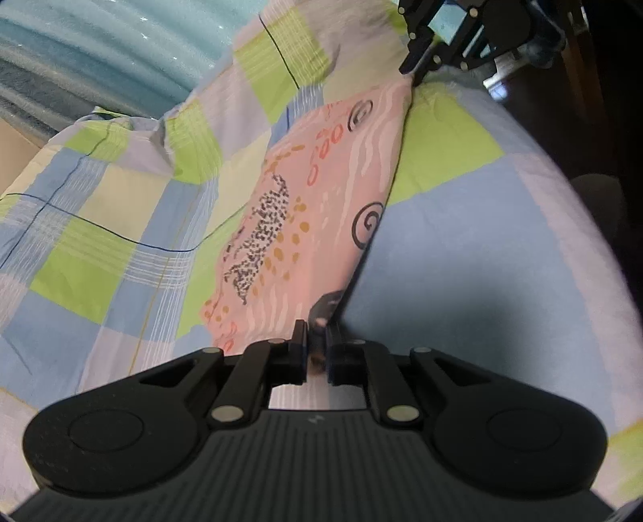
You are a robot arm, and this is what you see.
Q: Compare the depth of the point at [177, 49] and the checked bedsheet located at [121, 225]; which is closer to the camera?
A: The checked bedsheet located at [121, 225] is nearer the lens.
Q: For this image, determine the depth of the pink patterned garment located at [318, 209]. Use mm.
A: It's roughly 226 mm from the lens.
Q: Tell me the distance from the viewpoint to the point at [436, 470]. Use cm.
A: About 4.0 cm.
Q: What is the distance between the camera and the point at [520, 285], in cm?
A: 11.1 cm or so.
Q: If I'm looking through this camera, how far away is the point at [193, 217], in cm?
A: 57.6 cm.
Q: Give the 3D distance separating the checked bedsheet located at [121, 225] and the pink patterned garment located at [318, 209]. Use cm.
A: Looks like 47.1 cm.
